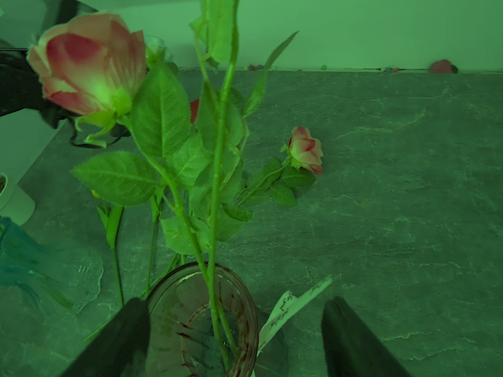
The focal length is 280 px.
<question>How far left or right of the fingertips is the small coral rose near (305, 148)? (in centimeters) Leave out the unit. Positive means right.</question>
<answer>12.3</answer>
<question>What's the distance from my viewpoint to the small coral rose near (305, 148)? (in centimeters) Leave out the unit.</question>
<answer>48.2</answer>
